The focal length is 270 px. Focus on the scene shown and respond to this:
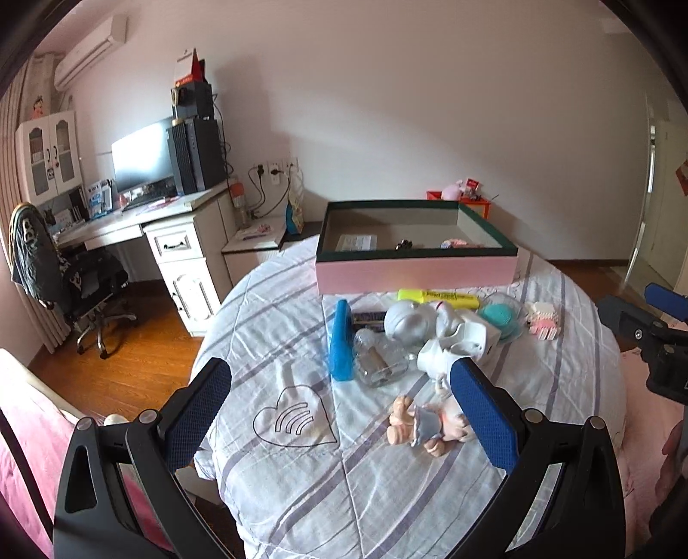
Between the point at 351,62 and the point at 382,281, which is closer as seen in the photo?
the point at 382,281

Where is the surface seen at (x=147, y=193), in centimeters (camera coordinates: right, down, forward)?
(-119.1, -55.9, 126.4)

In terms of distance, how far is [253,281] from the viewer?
0.369 m

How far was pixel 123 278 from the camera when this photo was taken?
1.265m

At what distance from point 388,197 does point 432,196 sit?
0.807 feet

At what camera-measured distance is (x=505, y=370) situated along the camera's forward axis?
20.5cm

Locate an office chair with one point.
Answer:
(72,280)

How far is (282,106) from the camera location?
115.1 cm

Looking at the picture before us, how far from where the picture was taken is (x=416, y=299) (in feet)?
0.975

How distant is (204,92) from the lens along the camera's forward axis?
93.2cm

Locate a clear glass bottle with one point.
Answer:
(379,361)

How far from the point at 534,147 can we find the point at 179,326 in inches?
98.39

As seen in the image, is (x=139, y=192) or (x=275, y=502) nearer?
(x=275, y=502)

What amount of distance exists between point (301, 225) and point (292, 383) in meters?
1.225

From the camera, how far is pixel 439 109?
3.774 feet

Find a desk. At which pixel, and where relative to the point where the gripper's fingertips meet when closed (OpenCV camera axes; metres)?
(171,214), offset (-0.689, -0.319, 0.783)

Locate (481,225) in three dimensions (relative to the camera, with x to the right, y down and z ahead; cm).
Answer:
(24.7, -10.0, 40.3)

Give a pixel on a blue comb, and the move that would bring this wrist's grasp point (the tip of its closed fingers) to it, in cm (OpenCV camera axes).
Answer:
[342,341], offset (0.4, 1.7, 10.4)

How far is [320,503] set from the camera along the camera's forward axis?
5.04 inches

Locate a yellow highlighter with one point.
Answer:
(438, 297)

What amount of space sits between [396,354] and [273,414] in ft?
0.381

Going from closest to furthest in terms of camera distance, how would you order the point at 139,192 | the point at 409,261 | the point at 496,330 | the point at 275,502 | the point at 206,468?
the point at 275,502 → the point at 206,468 → the point at 496,330 → the point at 409,261 → the point at 139,192

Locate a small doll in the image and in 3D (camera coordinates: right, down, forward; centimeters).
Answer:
(424,423), at (5.8, 9.4, 15.4)
